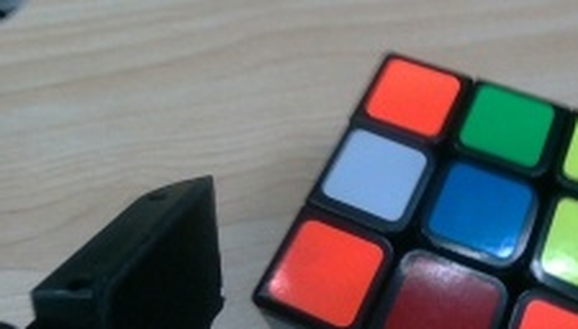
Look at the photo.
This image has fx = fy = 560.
What's the camera's distance to the puzzle cube near (468, 250), in centimetres?
around 7.8 centimeters

Estimate the distance from the camera to the spot at pixel (32, 150). (in centimetres)
around 18.2 centimeters

whats closer to the camera the spot at pixel (330, 232) or the spot at pixel (101, 62)
the spot at pixel (330, 232)

What's the 3D distance the puzzle cube near (468, 250) to the spot at pixel (330, 232), in centimetres?
around 2.1 centimeters

whats closer to the camera the spot at pixel (306, 50) or the spot at pixel (50, 242)
the spot at pixel (50, 242)

From the spot at pixel (32, 150), how far is the spot at pixel (479, 65), in centimetres?
around 14.1 centimeters

